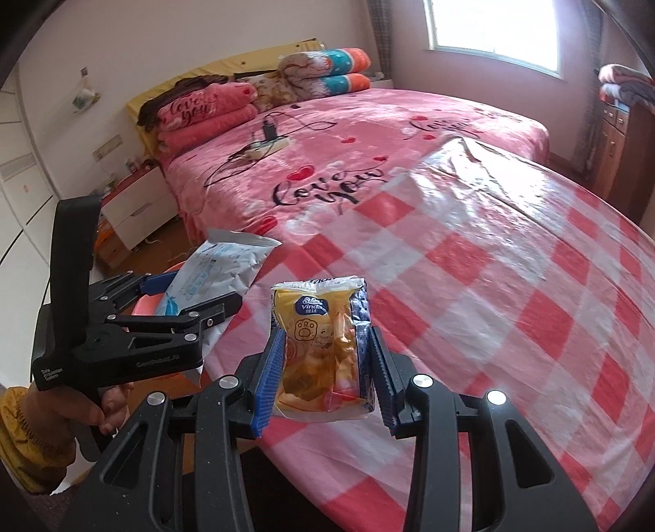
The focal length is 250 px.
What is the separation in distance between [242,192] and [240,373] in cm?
62.6

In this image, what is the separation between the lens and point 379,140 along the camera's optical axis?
2.422ft

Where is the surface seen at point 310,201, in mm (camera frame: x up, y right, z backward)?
(147, -39, -521)

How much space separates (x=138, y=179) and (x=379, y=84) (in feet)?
7.717

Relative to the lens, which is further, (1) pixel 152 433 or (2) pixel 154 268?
(2) pixel 154 268

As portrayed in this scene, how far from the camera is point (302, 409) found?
9.7cm

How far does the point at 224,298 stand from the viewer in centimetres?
17.5

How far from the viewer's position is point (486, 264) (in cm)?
21.8

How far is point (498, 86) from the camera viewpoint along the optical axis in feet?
4.986

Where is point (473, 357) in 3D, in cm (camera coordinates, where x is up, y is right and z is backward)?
(-6.7, 11.2, -16.4)

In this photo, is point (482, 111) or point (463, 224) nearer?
point (463, 224)

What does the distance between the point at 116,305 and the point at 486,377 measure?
11.81 inches

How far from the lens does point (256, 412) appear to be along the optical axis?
6.7cm

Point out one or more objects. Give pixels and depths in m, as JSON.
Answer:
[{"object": "wipes pack", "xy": [213, 278], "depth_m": 0.195}, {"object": "red-checked table", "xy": [512, 287], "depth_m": 0.195}, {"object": "white nightstand", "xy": [139, 208], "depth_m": 1.320}, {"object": "yellow tissue packet", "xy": [323, 347], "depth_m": 0.113}]

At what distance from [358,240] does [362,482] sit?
0.746ft

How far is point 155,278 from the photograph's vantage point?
196 mm

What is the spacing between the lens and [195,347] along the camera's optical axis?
0.403 ft
